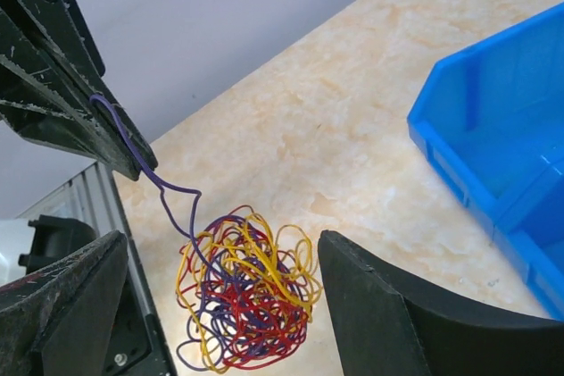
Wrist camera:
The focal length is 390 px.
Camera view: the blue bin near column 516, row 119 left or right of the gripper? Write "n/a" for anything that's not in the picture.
I'm going with right.

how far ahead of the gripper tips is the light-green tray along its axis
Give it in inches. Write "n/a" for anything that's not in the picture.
n/a

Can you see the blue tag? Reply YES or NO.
NO

